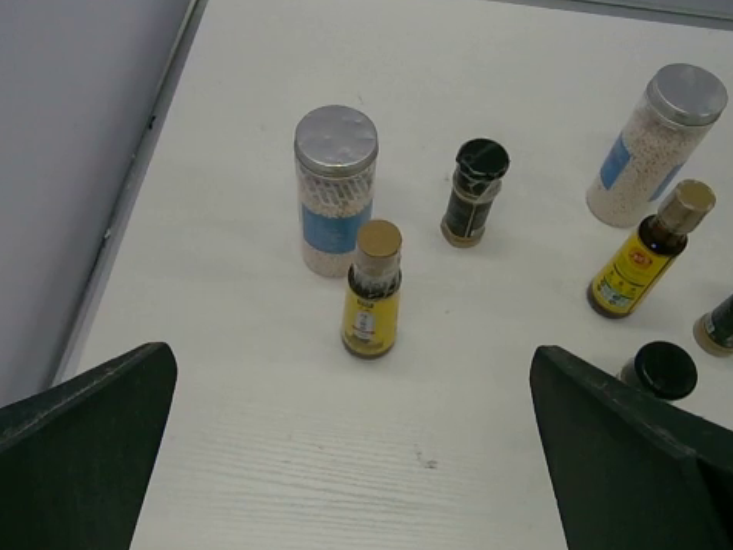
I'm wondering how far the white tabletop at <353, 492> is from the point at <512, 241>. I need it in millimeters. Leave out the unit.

265

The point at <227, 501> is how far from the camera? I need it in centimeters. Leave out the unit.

43.0

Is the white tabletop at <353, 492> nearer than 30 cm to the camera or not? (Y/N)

N

